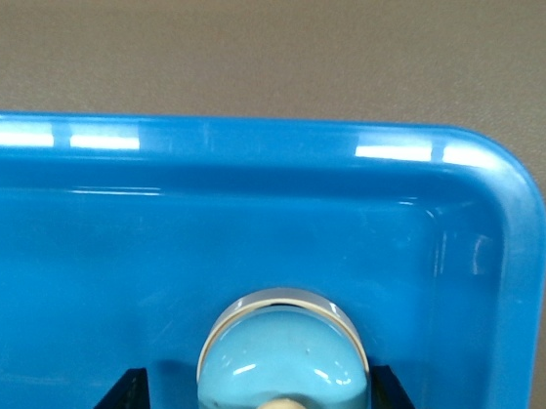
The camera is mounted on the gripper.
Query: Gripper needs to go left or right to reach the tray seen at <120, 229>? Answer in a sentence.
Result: To line up with the tray seen at <120, 229>, the gripper must shift left.
